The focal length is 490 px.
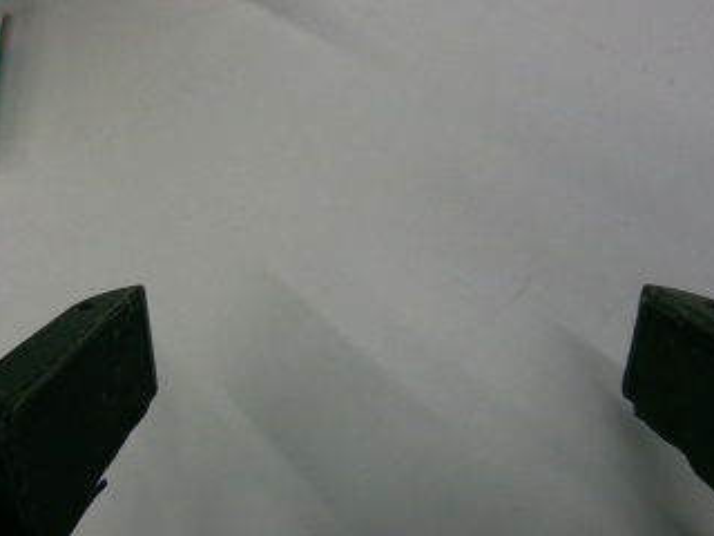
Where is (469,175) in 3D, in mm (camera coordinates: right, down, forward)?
(32, -26, 137)

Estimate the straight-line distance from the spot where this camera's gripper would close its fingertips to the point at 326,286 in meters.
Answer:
0.019

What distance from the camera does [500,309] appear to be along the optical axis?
118 mm

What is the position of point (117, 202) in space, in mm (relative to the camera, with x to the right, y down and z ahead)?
(-74, -20, 147)

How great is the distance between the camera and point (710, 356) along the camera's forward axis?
70 mm

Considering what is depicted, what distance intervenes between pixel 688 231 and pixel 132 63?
188 mm

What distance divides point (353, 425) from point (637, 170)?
0.101 m

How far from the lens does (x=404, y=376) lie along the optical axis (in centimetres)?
11.2

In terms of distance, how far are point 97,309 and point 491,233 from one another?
94 millimetres

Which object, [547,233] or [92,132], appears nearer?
[547,233]

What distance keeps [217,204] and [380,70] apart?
70 mm

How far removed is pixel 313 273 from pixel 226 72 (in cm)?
8.9

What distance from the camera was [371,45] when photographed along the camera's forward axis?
0.167m

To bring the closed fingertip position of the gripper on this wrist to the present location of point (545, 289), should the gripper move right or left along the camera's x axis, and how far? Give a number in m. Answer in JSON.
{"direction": "right", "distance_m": 0.040}

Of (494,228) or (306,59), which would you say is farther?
(306,59)

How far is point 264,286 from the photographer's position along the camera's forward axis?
0.128 metres

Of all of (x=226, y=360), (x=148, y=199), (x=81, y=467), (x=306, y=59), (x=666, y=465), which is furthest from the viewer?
(x=306, y=59)

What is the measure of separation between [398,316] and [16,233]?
120 mm

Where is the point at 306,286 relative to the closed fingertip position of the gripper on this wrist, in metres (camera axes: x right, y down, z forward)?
(-0.019, -0.001, 0.014)

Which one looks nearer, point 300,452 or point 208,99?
point 300,452

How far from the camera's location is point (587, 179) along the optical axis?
0.132 metres

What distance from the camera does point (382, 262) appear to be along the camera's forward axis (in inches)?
5.00

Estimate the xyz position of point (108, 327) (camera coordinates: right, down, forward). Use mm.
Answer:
(-38, 9, 74)

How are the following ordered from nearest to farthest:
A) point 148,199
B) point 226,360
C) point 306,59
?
point 226,360 → point 148,199 → point 306,59

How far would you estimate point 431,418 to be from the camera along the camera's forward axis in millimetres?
107

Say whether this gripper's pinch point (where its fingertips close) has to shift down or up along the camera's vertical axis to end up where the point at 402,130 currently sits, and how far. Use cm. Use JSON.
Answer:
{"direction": "up", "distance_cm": 4.8}

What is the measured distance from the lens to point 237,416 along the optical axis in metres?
0.112
